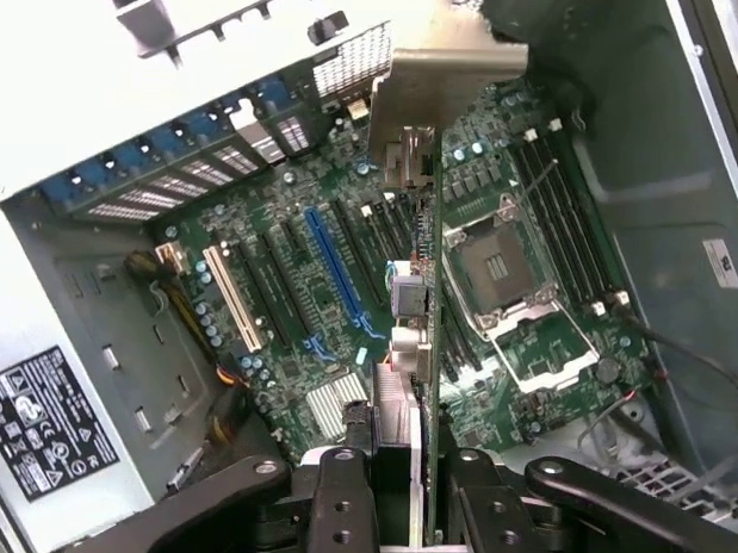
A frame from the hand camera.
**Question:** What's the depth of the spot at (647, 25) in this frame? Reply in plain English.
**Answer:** Roughly 24.3 cm.

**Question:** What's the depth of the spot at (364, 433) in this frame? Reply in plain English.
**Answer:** Roughly 12.6 cm.

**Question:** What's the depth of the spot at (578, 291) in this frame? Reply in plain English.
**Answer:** Roughly 37.5 cm.

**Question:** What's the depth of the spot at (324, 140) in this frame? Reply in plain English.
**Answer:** Roughly 36.4 cm.

